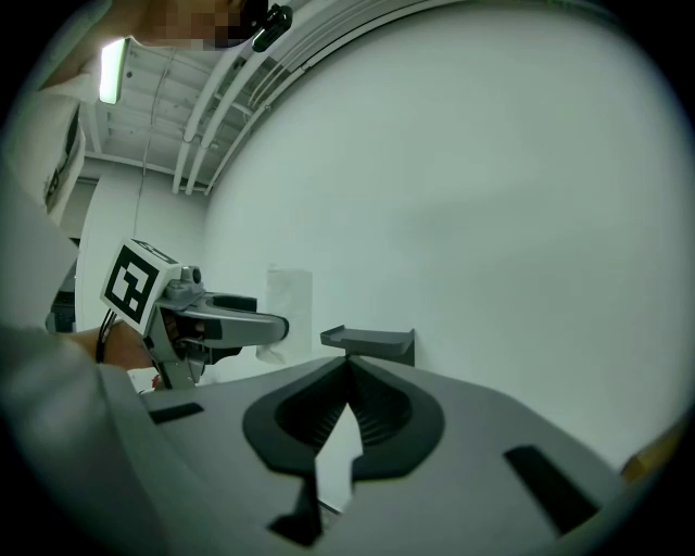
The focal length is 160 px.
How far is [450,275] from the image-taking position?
26.8 cm

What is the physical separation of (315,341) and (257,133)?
1.448 m

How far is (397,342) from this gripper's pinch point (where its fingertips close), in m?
0.162

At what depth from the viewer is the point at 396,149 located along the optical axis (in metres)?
0.328

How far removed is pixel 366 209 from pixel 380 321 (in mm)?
258

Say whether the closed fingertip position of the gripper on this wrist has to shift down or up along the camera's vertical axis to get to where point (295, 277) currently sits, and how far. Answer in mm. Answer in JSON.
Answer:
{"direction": "up", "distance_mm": 52}

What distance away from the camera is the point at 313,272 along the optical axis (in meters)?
0.453

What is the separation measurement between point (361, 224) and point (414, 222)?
0.123 meters

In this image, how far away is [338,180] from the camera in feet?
1.382

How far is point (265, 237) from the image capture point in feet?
2.035

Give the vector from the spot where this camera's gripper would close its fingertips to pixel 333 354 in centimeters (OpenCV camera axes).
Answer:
(-3.0, 14.9, 29.2)

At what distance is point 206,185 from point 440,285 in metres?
2.609

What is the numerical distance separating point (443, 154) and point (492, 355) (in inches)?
15.81

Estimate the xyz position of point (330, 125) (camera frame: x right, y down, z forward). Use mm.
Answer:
(-62, -537, 461)

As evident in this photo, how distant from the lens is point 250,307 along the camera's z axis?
202mm

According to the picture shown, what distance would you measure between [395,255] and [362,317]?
0.155 m

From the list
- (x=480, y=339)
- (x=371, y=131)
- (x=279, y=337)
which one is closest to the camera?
(x=279, y=337)

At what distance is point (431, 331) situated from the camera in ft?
0.917

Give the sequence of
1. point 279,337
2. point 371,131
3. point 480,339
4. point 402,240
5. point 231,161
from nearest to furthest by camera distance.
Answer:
point 279,337
point 480,339
point 402,240
point 371,131
point 231,161

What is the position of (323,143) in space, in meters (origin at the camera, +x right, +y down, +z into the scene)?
(-0.087, -0.456, 0.472)

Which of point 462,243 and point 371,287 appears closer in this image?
point 462,243

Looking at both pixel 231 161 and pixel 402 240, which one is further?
pixel 231 161

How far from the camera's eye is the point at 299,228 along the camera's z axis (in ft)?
1.638

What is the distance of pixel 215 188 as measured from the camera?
148.9 cm

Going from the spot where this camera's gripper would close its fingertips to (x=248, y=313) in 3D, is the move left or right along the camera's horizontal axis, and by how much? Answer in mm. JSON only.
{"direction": "left", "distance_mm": 85}

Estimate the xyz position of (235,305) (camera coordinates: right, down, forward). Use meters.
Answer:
(-0.151, 0.040, 0.193)

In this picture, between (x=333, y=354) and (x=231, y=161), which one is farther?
(x=231, y=161)
